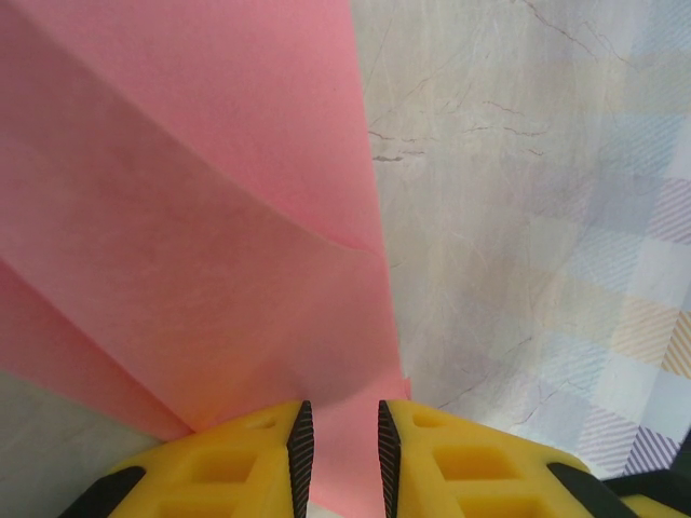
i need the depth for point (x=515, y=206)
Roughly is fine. The camera's distance to point (x=515, y=206) comes out to 14 centimetres.
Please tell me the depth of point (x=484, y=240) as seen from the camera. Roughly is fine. Point (x=484, y=240) has a depth from the camera of 13 centimetres.
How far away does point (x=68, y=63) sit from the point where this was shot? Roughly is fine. In camera coordinates, point (x=68, y=63) has a depth of 5 centimetres.
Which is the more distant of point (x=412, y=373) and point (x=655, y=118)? From the camera's viewpoint, the farther of point (x=412, y=373) and point (x=655, y=118) is point (x=655, y=118).
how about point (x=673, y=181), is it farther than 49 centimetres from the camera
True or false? False.
